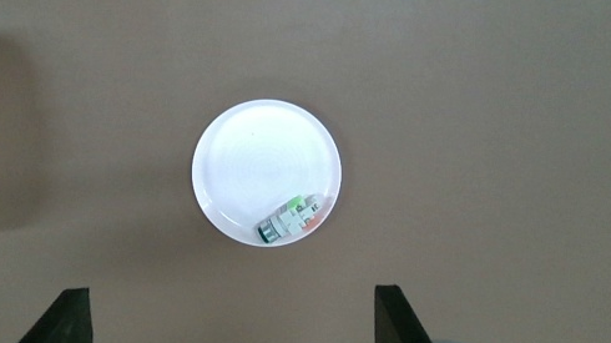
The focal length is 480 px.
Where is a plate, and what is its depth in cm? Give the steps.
Pixel: (266, 152)
Opposite edges: (192, 173), (341, 173)
Apparent span = 341 - 192 = 149 px
Physical span ~ 18.6 cm
Distance from the camera = focal length * physical span / apparent span = 480 * 18.6 / 149 = 59.9 cm
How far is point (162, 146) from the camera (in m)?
0.62
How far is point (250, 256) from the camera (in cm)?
63.0
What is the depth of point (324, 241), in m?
0.62
